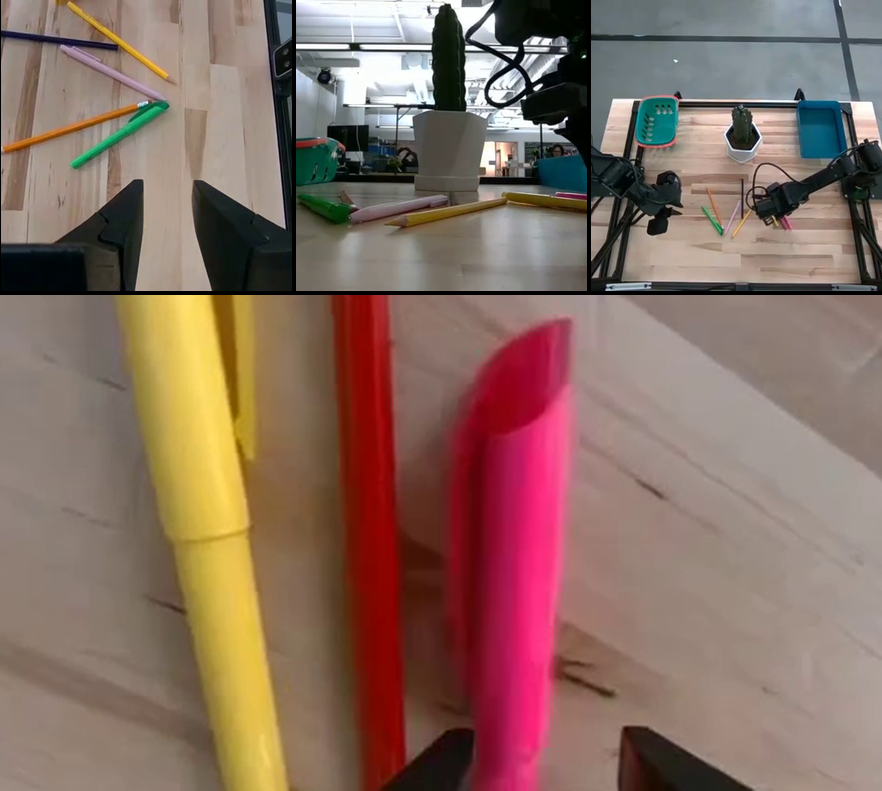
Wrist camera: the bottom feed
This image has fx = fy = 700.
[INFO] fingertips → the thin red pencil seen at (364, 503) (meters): 0.048
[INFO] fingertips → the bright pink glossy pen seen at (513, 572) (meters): 0.030
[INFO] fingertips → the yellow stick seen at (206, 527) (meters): 0.060
